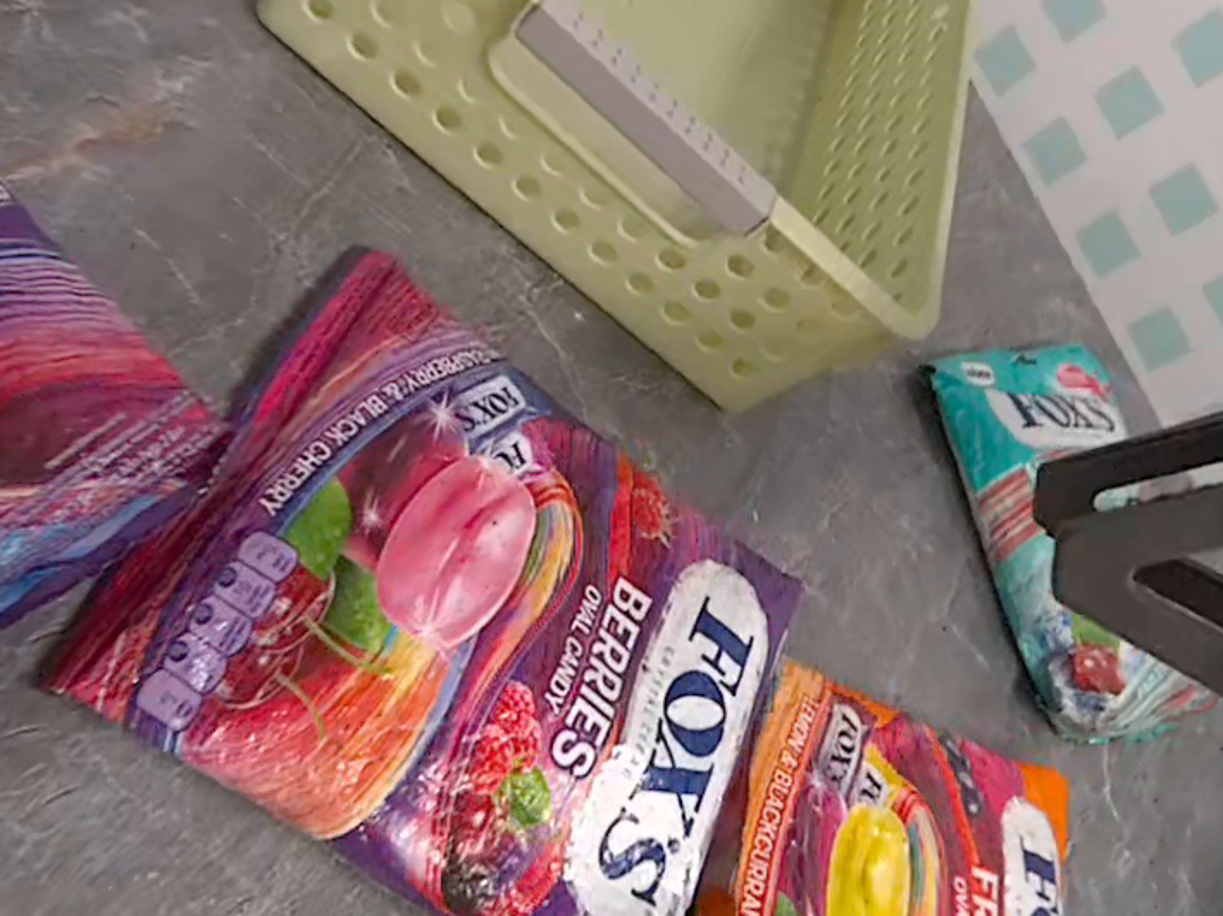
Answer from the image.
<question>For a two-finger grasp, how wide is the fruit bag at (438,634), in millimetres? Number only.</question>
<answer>145</answer>
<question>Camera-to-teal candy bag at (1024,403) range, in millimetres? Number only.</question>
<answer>483</answer>
